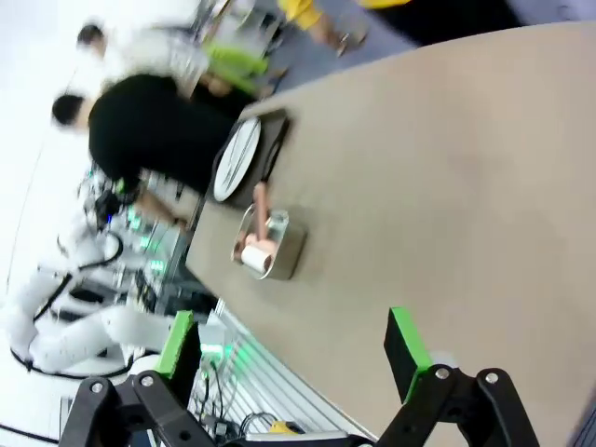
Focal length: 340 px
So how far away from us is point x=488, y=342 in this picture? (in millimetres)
301 millimetres
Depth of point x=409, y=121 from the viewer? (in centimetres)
49.4 centimetres
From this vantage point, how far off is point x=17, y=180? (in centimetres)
322.8 centimetres
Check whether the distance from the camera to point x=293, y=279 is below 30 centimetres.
no
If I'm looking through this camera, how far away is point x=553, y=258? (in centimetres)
27.0 centimetres
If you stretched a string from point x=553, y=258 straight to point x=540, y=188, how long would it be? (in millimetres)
80 millimetres
